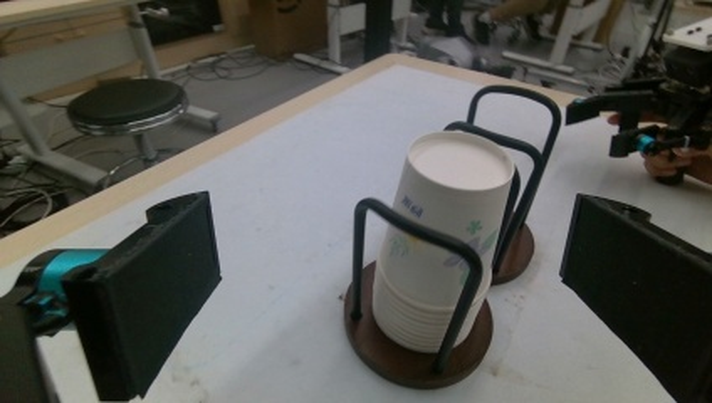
**Question:** Which would the camera see as farther away: point <591, 190> or point <511, 168>?
**Answer:** point <591, 190>

**Question:** Find the distance between point <335, 341> and the camera.
**Answer:** around 0.258 m

**Question:** What's the camera depth reading for point <482, 192>?
**Answer:** around 0.169 m

